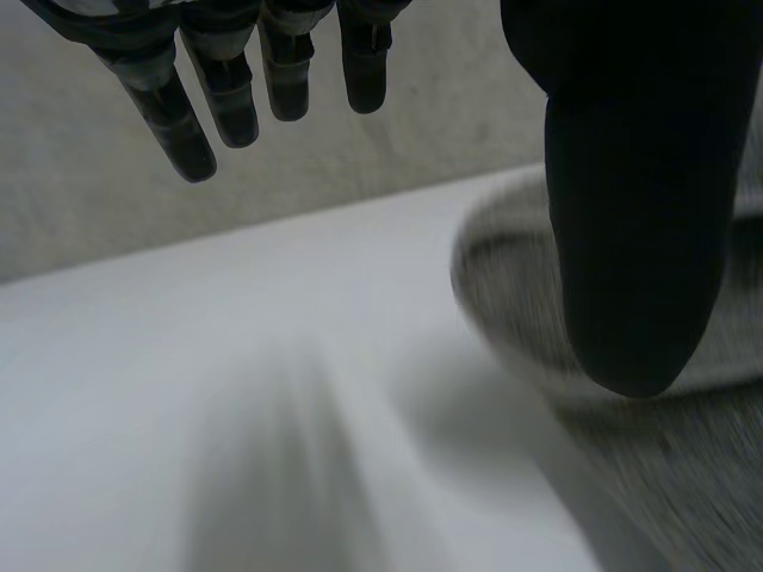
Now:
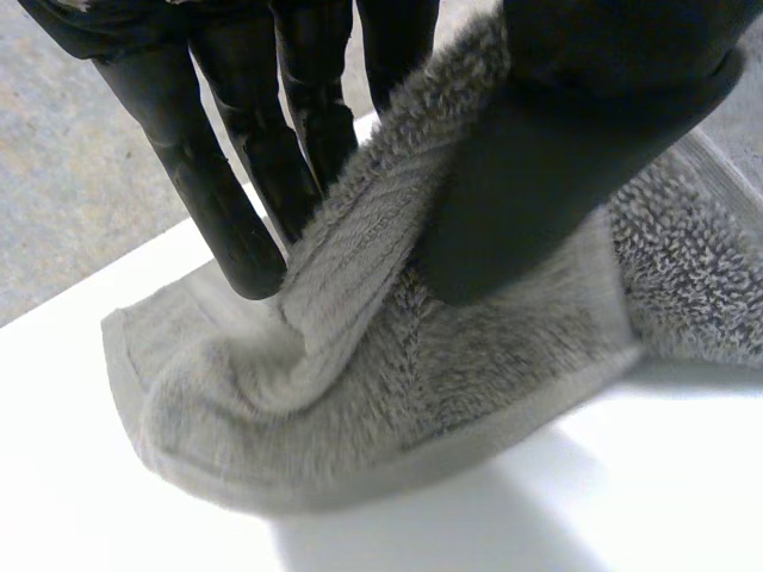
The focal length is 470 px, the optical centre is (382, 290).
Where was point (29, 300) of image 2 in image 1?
[101, 252]
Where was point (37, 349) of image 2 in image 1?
[99, 309]
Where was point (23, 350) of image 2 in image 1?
[88, 304]
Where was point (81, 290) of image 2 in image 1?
[144, 262]
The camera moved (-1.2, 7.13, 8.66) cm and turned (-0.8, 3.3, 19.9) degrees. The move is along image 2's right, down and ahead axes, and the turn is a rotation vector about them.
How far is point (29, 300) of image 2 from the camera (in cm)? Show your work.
In image 1: (101, 252)
Lens distortion: small
With the camera's turn undone = (101, 252) rotated by (0.8, -3.3, -19.9) degrees = (66, 350)
Shift in y = 350 - 300 = 50 px
Pixels from centre = 350 - 290 = 60 px
Depth = (focal length * move down - pixels from centre * move ahead) / shift = (470 * 7.13 - 60 * 8.66) / 50 = (3351.1 - 519.6) / 50 = 2831.5 / 50 = 56.6 cm
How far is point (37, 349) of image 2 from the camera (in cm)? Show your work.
In image 1: (99, 309)
Lens distortion: small
With the camera's turn undone = (99, 309) rotated by (0.8, -3.3, -19.9) degrees = (85, 406)
Shift in y = 406 - 349 = 57 px
Pixels from centre = 406 - 290 = 116 px
Depth = (focal length * move down - pixels from centre * move ahead) / shift = (470 * 7.13 - 116 * 8.66) / 57 = (3351.1 - 1004.56) / 57 = 2346.54 / 57 = 41.2 cm
